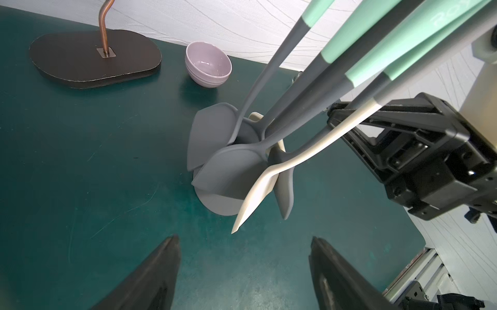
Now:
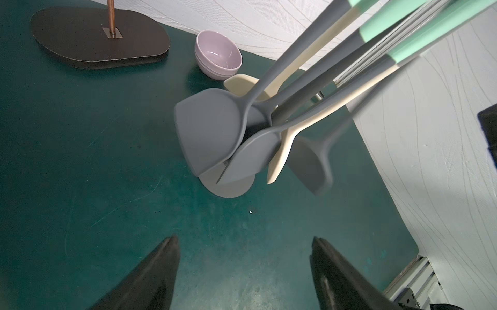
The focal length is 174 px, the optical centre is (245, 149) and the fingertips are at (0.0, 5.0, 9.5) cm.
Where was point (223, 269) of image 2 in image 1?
[222, 271]
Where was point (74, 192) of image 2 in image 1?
[75, 204]
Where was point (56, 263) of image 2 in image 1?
[60, 272]
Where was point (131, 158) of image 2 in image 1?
[128, 169]
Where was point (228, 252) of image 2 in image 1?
[227, 253]
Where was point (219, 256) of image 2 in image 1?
[218, 258]
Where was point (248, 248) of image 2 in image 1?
[247, 249]
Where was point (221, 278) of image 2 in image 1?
[221, 280]
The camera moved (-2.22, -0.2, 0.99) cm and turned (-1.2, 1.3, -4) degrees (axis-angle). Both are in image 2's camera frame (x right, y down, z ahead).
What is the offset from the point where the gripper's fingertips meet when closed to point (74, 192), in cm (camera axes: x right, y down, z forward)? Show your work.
Match in image 1: (75, 204)
Lens distortion: small
With the camera's turn undone = (75, 204) rotated by (1.2, -1.3, 4) degrees = (65, 189)
Parallax in x = 65 - 74 = -9 px, too small to triangulate
Depth by eye: about 23.5 cm
Right of the camera: about -23.1 cm
Down from the camera: about 5.4 cm
From the fingertips = (right, down, depth) - fingertips = (-23.1, 5.4, 23.5) - (0.0, 5.0, 9.5) = (-23.1, 0.4, 14.0) cm
Between the fingers? no
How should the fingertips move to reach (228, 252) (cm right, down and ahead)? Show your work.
Match in image 1: (227, 253)
Lens distortion: small
With the camera's turn undone = (227, 253) rotated by (1.2, -1.3, 4) degrees = (216, 247)
Parallax in x = 216 - 228 = -12 px
Pixels from centre = 216 - 245 = -29 px
Depth = (focal length * move right - pixels from centre * move ahead) / parallax = (174 * (-2.22) - (-29) * 0.99) / (-12) = (-386.28 - (-28.71)) / (-12) = -357.57 / (-12) = 29.8 cm
Right of the camera: about -2.8 cm
Down from the camera: about 16.4 cm
From the fingertips = (right, down, depth) - fingertips = (-2.8, 16.4, 29.8) - (0.0, 5.0, 9.5) = (-2.8, 11.4, 20.3) cm
Between the fingers? no
